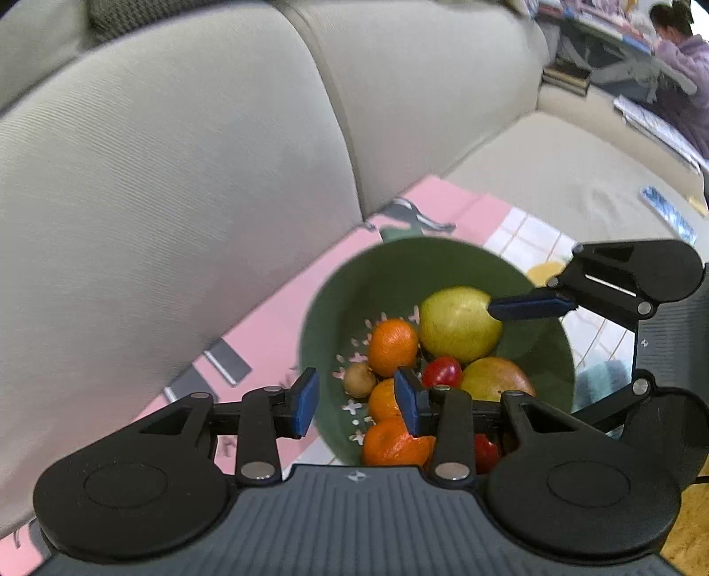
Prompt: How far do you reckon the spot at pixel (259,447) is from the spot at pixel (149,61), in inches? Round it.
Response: Roughly 11 in.

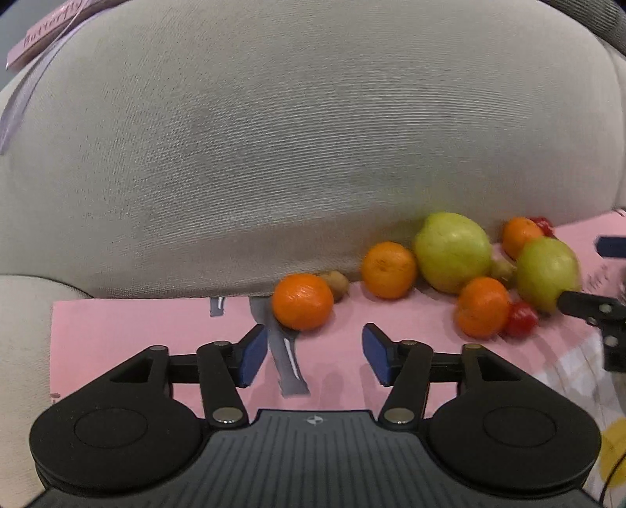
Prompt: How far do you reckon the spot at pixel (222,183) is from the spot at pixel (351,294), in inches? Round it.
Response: Roughly 5 in.

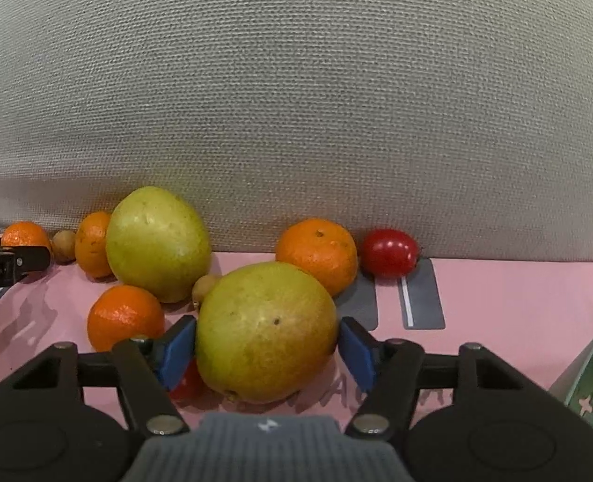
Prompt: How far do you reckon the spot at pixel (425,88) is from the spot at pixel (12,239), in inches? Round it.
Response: Roughly 11 in.

